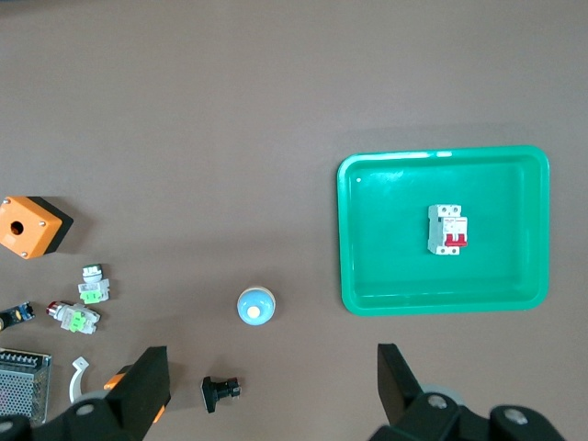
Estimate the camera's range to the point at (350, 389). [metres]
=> It's 0.625 m away.
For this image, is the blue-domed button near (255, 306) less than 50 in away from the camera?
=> yep
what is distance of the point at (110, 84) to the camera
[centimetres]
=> About 59.1 cm.
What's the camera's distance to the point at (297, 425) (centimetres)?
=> 63.5 cm, roughly.
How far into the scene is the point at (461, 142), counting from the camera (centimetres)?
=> Close to 58.2 cm.
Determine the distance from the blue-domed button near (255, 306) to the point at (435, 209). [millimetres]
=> Around 328 mm.
